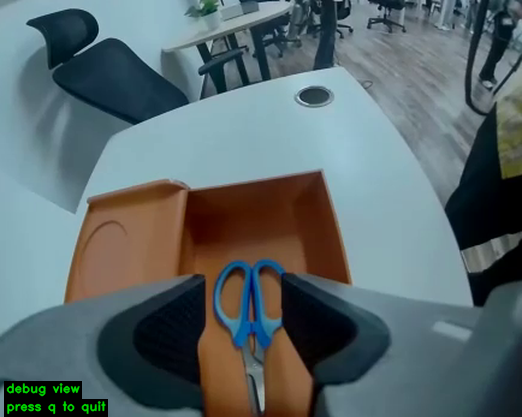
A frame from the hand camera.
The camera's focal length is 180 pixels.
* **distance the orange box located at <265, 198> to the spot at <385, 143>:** 0.179 m.
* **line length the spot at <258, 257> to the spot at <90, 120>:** 0.794 m.
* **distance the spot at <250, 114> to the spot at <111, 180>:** 0.308 m.
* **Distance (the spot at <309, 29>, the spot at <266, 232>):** 3.261 m.
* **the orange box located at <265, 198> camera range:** 0.180 m.
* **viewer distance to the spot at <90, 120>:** 0.471 m.
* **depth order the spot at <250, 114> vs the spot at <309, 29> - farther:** The spot at <309, 29>.
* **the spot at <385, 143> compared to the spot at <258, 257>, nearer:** The spot at <258, 257>.
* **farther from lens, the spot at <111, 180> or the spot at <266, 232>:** The spot at <111, 180>.
